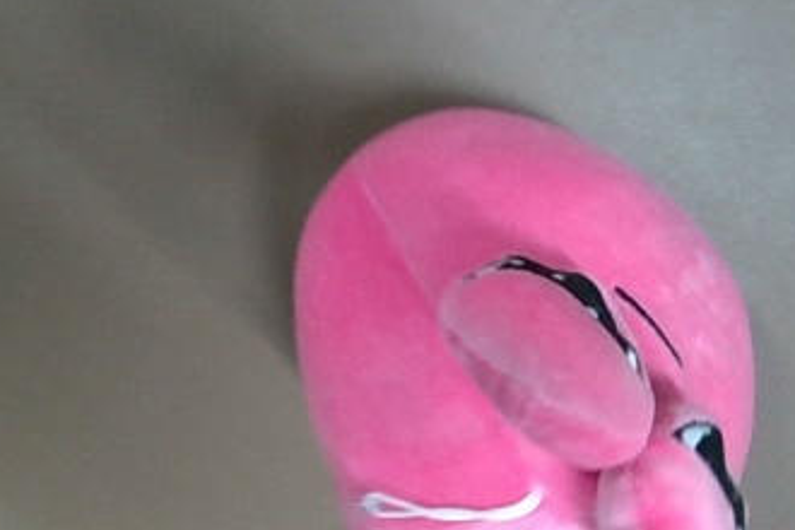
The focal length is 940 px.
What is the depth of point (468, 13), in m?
0.382
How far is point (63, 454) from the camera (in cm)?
44.0
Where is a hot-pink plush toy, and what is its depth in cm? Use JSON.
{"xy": [521, 328], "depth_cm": 21.5}
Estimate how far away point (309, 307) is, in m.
0.323
